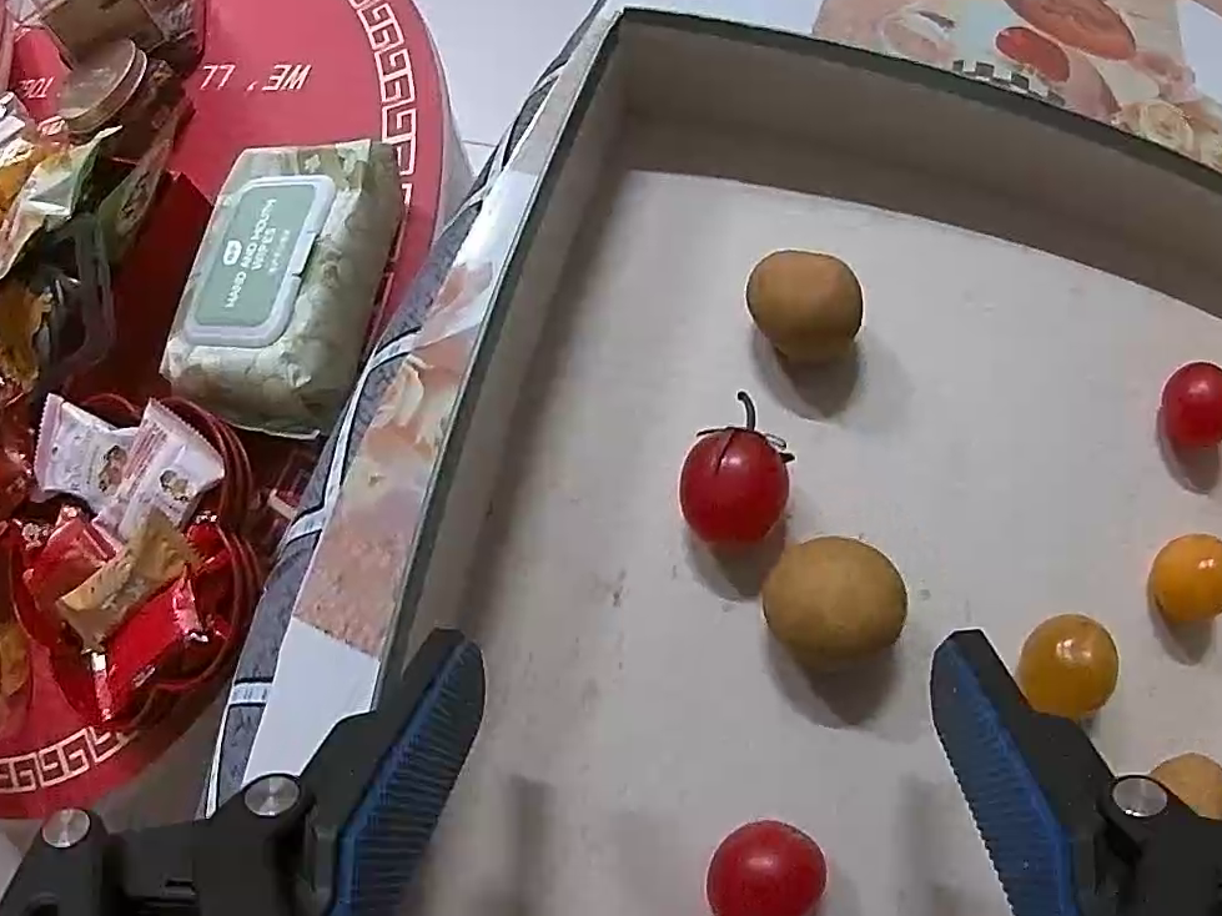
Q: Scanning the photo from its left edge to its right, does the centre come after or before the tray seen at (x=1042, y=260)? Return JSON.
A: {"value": "before"}
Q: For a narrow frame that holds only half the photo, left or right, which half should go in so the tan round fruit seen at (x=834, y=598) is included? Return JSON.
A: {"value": "right"}
